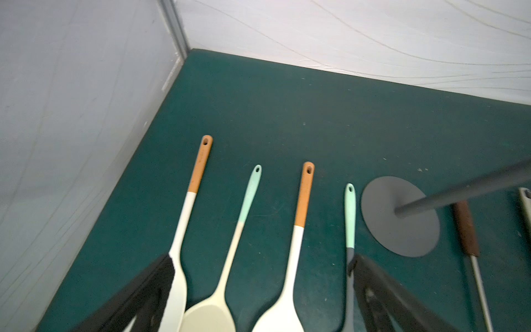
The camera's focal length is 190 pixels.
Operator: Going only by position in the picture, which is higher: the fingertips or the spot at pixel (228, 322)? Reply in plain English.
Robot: In the picture, the fingertips appear higher than the spot at pixel (228, 322).
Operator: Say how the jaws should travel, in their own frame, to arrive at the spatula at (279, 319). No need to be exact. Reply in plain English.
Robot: To get to the spatula at (279, 319): 3 cm to the right, 24 cm down and 8 cm forward.
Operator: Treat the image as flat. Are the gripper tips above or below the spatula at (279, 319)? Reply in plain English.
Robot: The gripper tips appear above the spatula at (279, 319) in the image.
